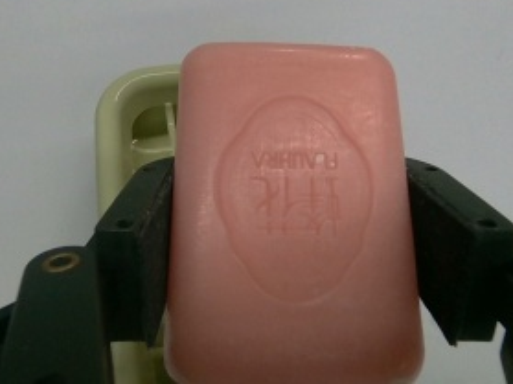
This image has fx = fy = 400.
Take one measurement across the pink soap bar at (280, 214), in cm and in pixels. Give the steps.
Actual size ≈ 4.4 cm
Edge pixels: (173, 214), (409, 214)
Size in pixels = 409 - 173 = 236 px
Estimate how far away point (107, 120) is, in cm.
13.7
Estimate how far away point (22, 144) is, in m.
0.164
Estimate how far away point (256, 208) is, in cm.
7.1
